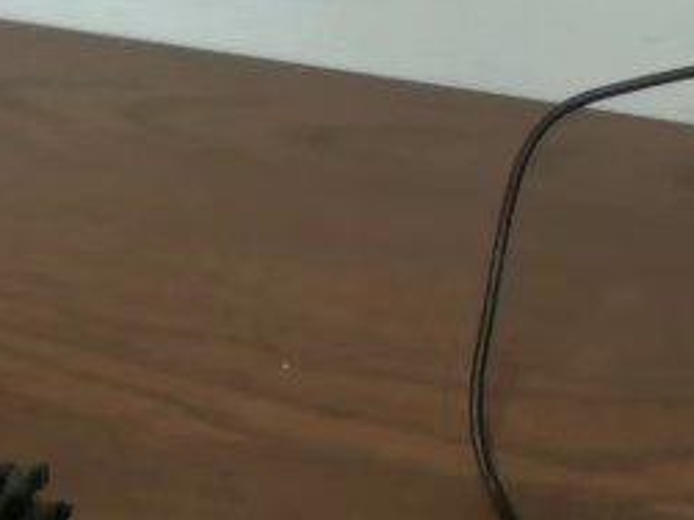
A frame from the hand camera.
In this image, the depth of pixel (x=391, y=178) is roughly 0.49 meters.
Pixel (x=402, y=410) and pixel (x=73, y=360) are 0.13 meters apart.
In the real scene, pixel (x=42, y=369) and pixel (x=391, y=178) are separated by 0.21 meters, point to point.
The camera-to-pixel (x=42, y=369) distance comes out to 0.36 meters.
